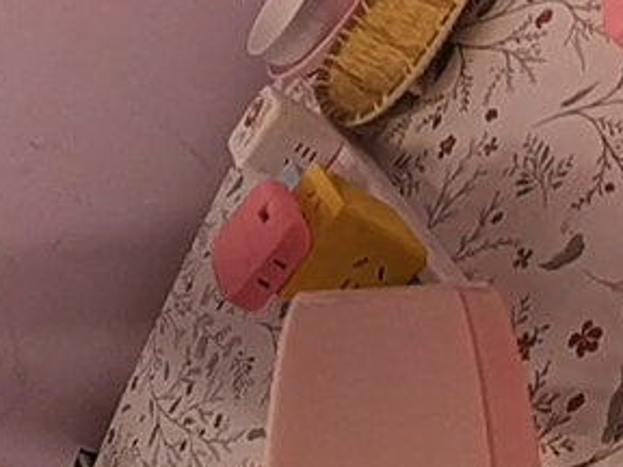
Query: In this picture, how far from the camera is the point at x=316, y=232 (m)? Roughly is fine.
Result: 0.36 m
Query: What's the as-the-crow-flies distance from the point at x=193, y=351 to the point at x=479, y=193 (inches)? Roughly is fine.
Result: 14 in
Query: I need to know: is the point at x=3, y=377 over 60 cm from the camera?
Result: yep
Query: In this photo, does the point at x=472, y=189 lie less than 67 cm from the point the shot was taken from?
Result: yep
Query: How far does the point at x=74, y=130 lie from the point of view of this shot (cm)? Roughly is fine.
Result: 80 cm
